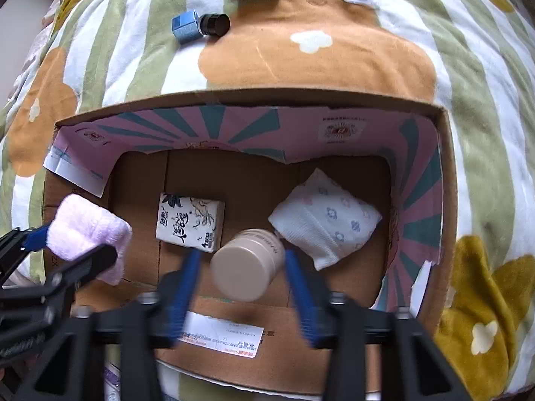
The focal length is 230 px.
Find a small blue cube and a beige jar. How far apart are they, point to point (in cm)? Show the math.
Small blue cube: pixel (186, 26), depth ≈ 25.0 cm
Beige jar: pixel (248, 264), depth ≈ 11.4 cm
Gap across the image ≈ 27.9 cm
Depth gap = 25.0 - 11.4 = 13.6 cm
Distance = sqrt(gap across the image^2 + depth gap^2) = sqrt(27.9^2 + 13.6^2) = 31.0 cm
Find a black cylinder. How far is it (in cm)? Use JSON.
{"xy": [216, 24], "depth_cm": 24.3}
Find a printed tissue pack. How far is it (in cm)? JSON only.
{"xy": [189, 221], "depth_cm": 20.3}
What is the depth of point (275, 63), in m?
0.208
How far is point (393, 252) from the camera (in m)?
0.149
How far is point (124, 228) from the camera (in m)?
0.149
